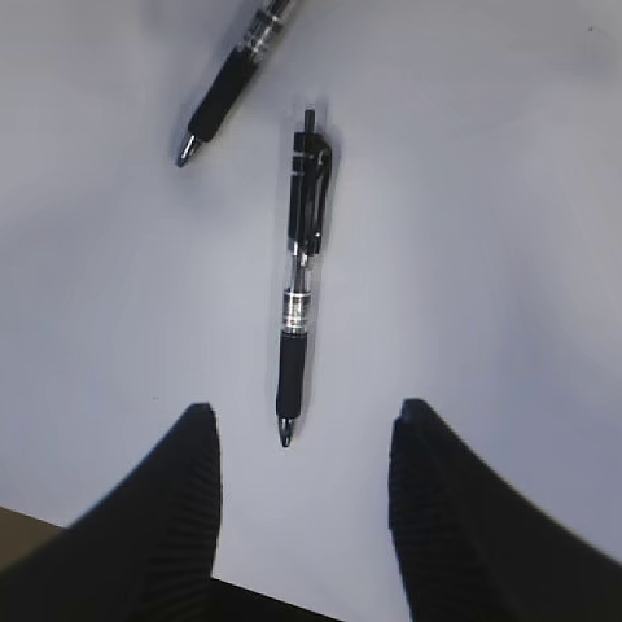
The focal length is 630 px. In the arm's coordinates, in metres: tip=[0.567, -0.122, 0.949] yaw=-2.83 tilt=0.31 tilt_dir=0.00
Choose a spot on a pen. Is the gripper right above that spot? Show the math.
Pen: pixel (311, 149)
Going straight down, the gripper lands at: (403, 233)
Gap right in the picture: about -0.037 m
Gap up in the picture: about 0.033 m
Picture right, in the arm's axes = (cos(yaw), sin(yaw)) = (cos(-2.83), sin(-2.83)) = (-0.952, -0.307)
Picture up, in the arm's axes = (-sin(yaw), cos(yaw)) = (0.307, -0.952)
Move = gap right * picture right + gap up * picture up = -0.037 * (-0.952, -0.307) + 0.033 * (0.307, -0.952) = (0.045, -0.020) m
New position = tip + move = (0.567, -0.122) + (0.045, -0.020) = (0.612, -0.142) m
Length of the move = sqrt(0.045^2 + (-0.020)^2) = 0.049 m
Lined up (within 0.02 m)? 0.049 >= 0.02, so no
